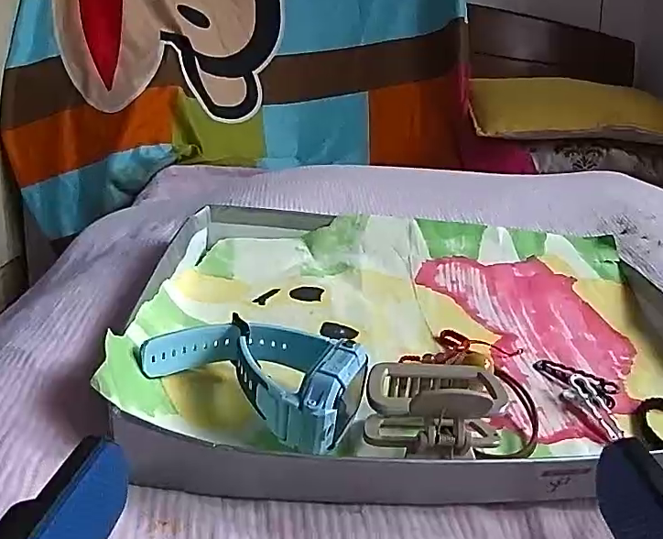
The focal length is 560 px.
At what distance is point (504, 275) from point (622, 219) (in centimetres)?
24.5

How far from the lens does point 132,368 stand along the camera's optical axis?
0.233 m

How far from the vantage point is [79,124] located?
123.8 cm

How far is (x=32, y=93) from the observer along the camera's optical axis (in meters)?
1.227

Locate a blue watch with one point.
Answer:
(278, 376)

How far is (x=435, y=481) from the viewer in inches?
7.98

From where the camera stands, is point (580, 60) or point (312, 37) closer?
point (312, 37)

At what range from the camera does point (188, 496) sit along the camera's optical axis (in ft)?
0.657

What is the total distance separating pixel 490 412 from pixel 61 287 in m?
0.273

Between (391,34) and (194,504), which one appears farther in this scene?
(391,34)

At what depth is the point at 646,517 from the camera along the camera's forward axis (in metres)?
0.079

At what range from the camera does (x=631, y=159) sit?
49.60 inches

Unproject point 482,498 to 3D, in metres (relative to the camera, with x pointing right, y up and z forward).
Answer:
(0.061, -0.094, 0.213)

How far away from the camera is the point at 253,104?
1475mm

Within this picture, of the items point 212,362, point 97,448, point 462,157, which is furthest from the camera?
point 462,157

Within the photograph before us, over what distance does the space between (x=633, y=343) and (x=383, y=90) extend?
4.157 feet

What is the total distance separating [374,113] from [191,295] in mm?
1266

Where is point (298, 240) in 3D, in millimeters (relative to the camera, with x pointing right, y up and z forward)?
(-25, 21, 419)

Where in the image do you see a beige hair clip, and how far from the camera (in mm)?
(434,404), 212 mm
